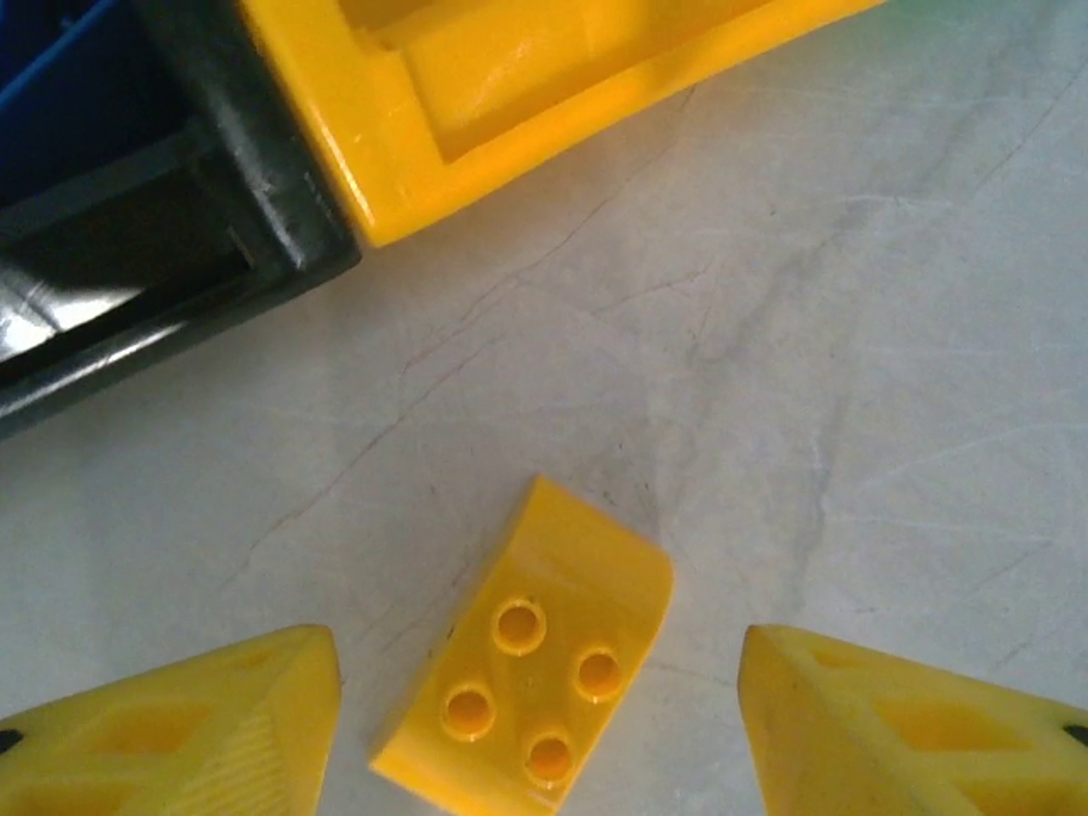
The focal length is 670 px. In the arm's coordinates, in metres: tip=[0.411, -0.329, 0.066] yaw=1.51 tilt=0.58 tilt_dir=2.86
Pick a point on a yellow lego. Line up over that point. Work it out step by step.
Yellow lego: pixel (526, 672)
Spot straight below the gripper: (522, 632)
Gap right in the picture: about 0.000 m
Gap up in the picture: about -0.007 m
Picture right, in the arm's axes = (cos(yaw), sin(yaw)) = (cos(1.51), sin(1.51)) = (0.061, 0.998)
Picture up, in the arm's axes = (-sin(yaw), cos(yaw)) = (-0.998, 0.061)
Move = gap right * picture right + gap up * picture up = 0.000 * (0.061, 0.998) + (-0.007) * (-0.998, 0.061) = (0.007, 0.000) m
New position = tip + move = (0.411, -0.329) + (0.007, 0.000) = (0.418, -0.329) m
Distance to move = sqrt(0.007^2 + 0.000^2) = 0.007 m
Lined up before moving (within 0.02 m)? 0.007 < 0.02, so yes
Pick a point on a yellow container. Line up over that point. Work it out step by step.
Yellow container: pixel (512, 85)
Spot straight below the gripper: (522, 632)
Gap right in the picture: about -0.004 m
Gap up in the picture: about 0.084 m
Picture right, in the arm's axes = (cos(yaw), sin(yaw)) = (cos(1.51), sin(1.51)) = (0.061, 0.998)
Picture up, in the arm's axes = (-sin(yaw), cos(yaw)) = (-0.998, 0.061)
Move = gap right * picture right + gap up * picture up = -0.004 * (0.061, 0.998) + 0.084 * (-0.998, 0.061) = (-0.084, 0.001) m
New position = tip + move = (0.411, -0.329) + (-0.084, 0.001) = (0.327, -0.328) m
Distance to move = sqrt((-0.084)^2 + 0.001^2) = 0.084 m
Lined up before moving (within 0.02 m)? 0.084 >= 0.02, so no
